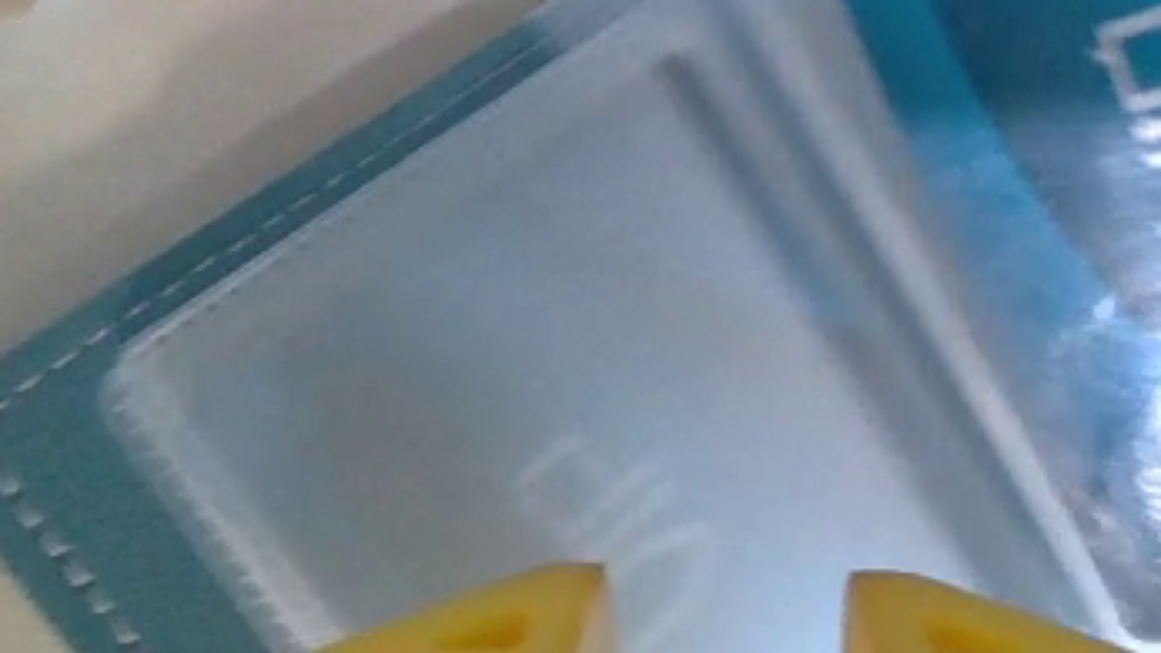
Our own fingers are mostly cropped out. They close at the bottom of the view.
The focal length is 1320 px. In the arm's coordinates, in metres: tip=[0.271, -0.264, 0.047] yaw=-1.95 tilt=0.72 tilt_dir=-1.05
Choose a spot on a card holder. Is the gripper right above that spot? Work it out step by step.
Card holder: pixel (342, 447)
Going straight down, the gripper lands at: (596, 568)
Offset right in the picture: about -0.022 m
Offset up in the picture: about 0.011 m
Picture right, in the arm's axes = (cos(yaw), sin(yaw)) = (cos(-1.95), sin(-1.95)) = (-0.370, -0.929)
Picture up, in the arm's axes = (-sin(yaw), cos(yaw)) = (0.929, -0.370)
Move = offset right * picture right + offset up * picture up = -0.022 * (-0.370, -0.929) + 0.011 * (0.929, -0.370) = (0.018, 0.016) m
Goal = tip + move = (0.271, -0.264) + (0.018, 0.016) = (0.289, -0.248) m
Distance to move = sqrt(0.018^2 + 0.016^2) = 0.024 m
Lined up (within 0.02 m)? 0.024 >= 0.02, so no
